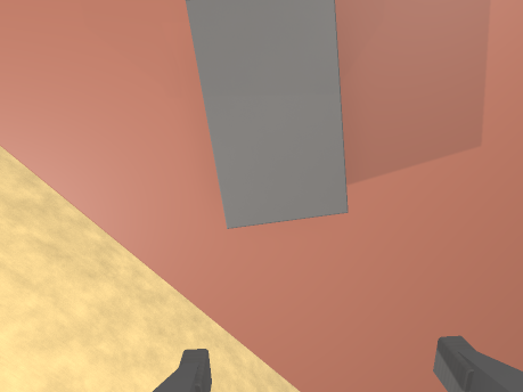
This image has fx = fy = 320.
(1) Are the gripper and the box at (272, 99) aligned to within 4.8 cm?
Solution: No.
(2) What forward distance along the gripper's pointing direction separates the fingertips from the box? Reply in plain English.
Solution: Looks like 9.6 cm.
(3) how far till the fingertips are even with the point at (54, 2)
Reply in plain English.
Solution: 17.6 cm in the pointing direction.
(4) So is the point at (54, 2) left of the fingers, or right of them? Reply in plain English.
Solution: Hmm, left.
